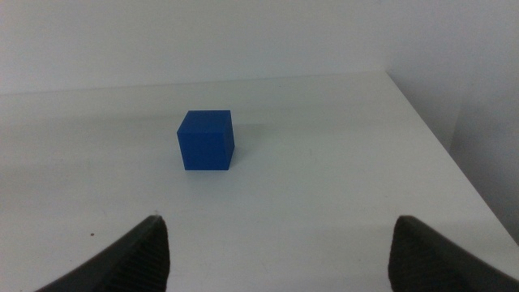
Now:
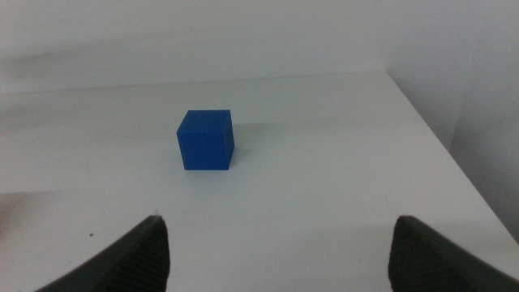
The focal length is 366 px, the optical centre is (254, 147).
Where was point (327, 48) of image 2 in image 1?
[327, 49]
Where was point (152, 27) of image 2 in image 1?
[152, 27]
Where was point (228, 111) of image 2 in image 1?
[228, 111]
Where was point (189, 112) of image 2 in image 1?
[189, 112]
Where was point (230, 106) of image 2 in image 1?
[230, 107]
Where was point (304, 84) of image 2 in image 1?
[304, 85]
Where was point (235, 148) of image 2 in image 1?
[235, 148]
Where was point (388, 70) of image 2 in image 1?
[388, 71]
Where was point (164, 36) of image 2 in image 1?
[164, 36]
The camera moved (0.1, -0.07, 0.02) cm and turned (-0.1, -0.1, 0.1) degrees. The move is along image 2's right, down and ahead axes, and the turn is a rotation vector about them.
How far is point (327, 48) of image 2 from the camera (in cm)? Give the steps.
Match in image 1: (327, 49)
Lens distortion: small
Corrected for the turn = (327, 49) rotated by (0.1, 0.1, -0.1) degrees = (328, 48)
Disparity in x = 328 - 327 = 1 px, too small to triangulate
Estimated depth ≈ 59.9 cm
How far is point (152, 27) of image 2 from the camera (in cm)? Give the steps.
Match in image 1: (152, 27)
Lens distortion: small
Corrected for the turn = (152, 27) rotated by (0.1, 0.1, -0.1) degrees = (152, 27)
Disparity in x = 152 - 152 = 0 px, too small to triangulate
Estimated depth ≈ 57.6 cm
